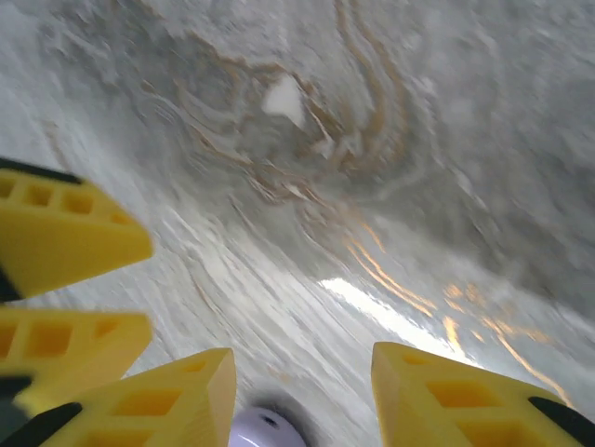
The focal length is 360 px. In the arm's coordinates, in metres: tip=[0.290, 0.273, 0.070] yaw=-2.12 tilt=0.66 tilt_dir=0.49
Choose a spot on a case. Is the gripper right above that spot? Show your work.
Case: at (265, 428)
Going straight down, the gripper lands at: (383, 300)
Offset right in the image ≈ -0.054 m
Offset up in the image ≈ -0.071 m
Image right, in the arm's axes = (cos(yaw), sin(yaw)) = (cos(-2.12), sin(-2.12)) = (-0.522, -0.853)
Image up, in the arm's axes = (-sin(yaw), cos(yaw)) = (0.853, -0.522)
Move = offset right × image right + offset up × image up = -0.054 × (-0.522, -0.853) + (-0.071) × (0.853, -0.522) = (-0.032, 0.083) m
Goal = tip + move = (0.290, 0.273) + (-0.032, 0.083) = (0.258, 0.356) m
Distance to move = √((-0.032)² + 0.083²) = 0.089 m
Lined up (within 0.02 m)? 0.089 ≥ 0.02, so no
